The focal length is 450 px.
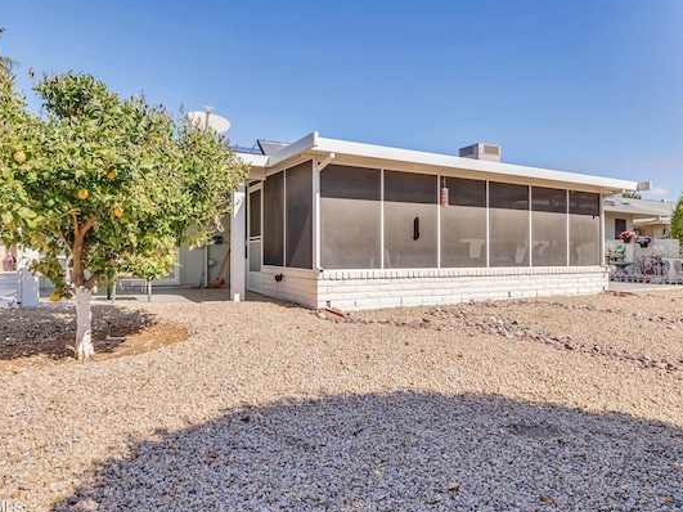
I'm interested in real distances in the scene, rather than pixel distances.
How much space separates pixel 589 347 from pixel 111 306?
274 inches

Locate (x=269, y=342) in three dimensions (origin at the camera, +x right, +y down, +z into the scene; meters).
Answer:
(-0.84, 1.01, 5.22)

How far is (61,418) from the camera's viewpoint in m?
3.00

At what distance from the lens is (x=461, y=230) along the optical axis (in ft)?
29.1

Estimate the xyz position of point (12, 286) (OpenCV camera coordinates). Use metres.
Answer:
(-8.54, 0.78, 11.63)

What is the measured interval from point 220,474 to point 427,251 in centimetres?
672

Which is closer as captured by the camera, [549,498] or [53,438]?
[549,498]

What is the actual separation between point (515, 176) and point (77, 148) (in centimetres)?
798

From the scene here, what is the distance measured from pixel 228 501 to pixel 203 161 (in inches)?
153

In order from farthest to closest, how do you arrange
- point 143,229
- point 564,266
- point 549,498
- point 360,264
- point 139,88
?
point 564,266, point 360,264, point 139,88, point 143,229, point 549,498

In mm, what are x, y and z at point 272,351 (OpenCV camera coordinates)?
(-752, 1037, 4849)

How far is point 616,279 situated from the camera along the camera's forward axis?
15.6m

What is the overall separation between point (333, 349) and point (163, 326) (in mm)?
2532

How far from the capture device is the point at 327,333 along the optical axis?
579cm

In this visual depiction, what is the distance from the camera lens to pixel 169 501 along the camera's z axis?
6.79 ft

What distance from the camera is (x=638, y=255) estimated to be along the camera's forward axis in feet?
52.0

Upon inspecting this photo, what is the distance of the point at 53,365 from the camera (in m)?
4.31

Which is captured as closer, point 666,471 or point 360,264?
point 666,471

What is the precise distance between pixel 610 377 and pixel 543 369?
588 mm

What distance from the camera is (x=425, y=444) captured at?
273 cm

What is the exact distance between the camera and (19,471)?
2315mm

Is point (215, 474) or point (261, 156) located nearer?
point (215, 474)

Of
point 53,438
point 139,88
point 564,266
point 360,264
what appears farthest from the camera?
point 564,266
